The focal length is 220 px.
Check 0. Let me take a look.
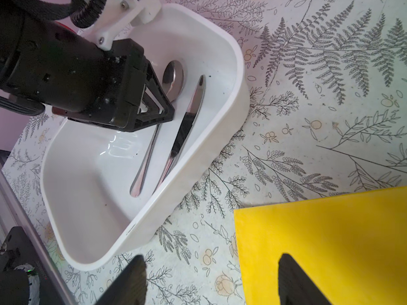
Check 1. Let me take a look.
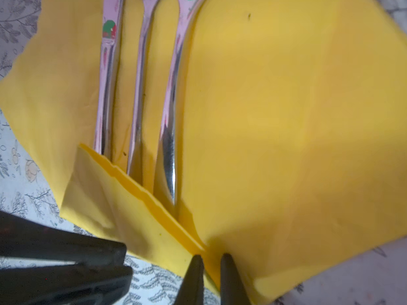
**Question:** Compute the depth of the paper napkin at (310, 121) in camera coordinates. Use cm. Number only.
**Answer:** 7.3

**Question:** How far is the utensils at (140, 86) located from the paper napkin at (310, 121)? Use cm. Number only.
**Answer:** 7.9

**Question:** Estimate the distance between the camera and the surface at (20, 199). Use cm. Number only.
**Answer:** 19.7

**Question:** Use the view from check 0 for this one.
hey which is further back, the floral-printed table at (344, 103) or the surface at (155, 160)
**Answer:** surface at (155, 160)

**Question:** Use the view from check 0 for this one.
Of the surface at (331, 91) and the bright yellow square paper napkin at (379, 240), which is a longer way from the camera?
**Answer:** surface at (331, 91)

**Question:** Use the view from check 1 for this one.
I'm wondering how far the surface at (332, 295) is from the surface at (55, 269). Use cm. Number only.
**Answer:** 9.9

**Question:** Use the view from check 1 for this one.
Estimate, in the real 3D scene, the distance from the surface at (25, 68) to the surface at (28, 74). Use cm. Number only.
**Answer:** 0.6

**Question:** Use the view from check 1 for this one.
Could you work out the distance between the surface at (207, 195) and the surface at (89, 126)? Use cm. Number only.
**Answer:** 8.7

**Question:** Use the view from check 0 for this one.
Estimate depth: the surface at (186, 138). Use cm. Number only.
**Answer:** 25.5

